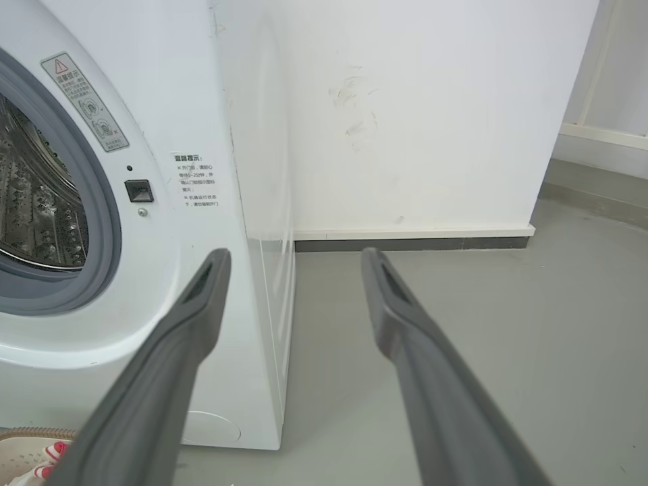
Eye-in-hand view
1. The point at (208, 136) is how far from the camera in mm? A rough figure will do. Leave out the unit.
254
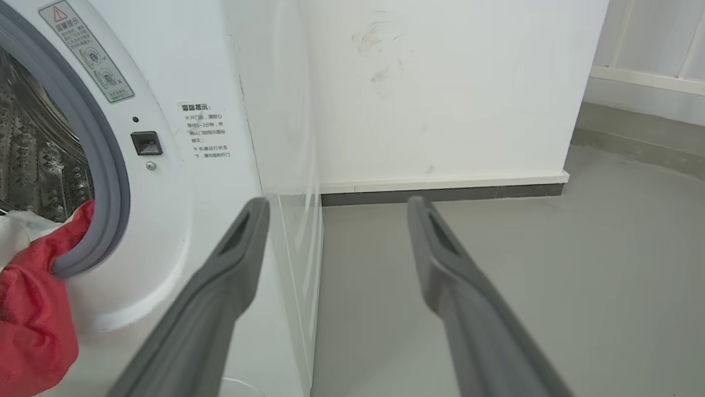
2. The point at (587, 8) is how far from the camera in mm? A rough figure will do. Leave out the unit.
759
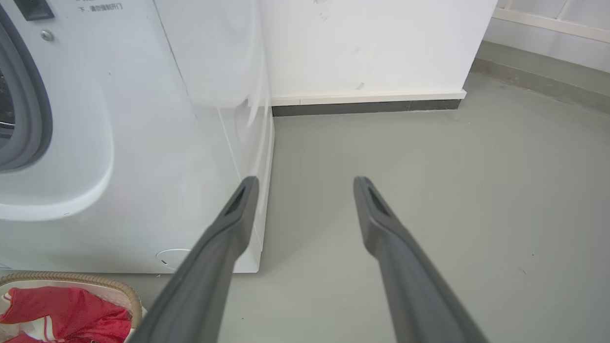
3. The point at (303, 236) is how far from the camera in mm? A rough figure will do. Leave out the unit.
565
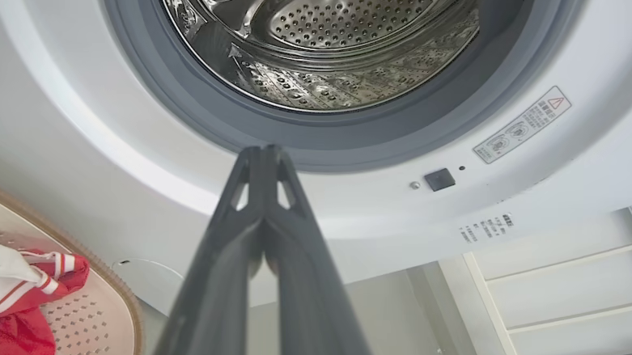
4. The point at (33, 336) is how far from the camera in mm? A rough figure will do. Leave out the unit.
440
